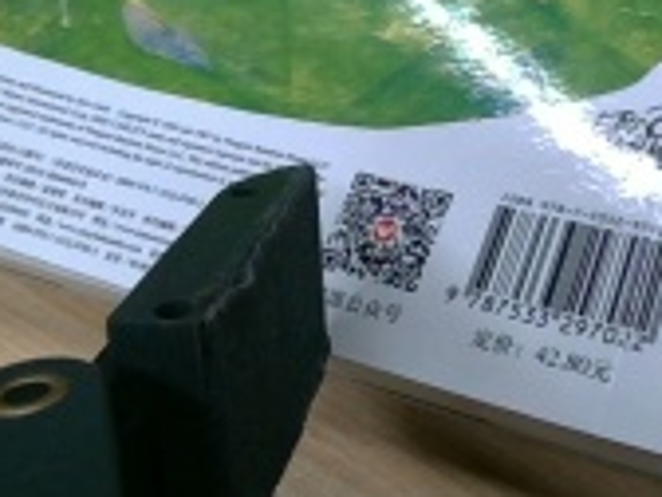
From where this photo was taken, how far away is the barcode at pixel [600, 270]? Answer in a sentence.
It's roughly 8.8 centimeters from the lens.

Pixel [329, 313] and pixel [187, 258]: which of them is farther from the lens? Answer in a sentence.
My answer is pixel [329, 313].

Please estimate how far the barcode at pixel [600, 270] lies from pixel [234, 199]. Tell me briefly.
Around 3.8 centimeters.

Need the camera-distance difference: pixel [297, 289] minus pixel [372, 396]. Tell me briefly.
Roughly -3.3 centimeters.

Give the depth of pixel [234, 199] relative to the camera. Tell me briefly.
Roughly 8.6 centimeters.

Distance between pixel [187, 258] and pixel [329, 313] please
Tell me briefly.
Roughly 2.8 centimeters in a straight line.

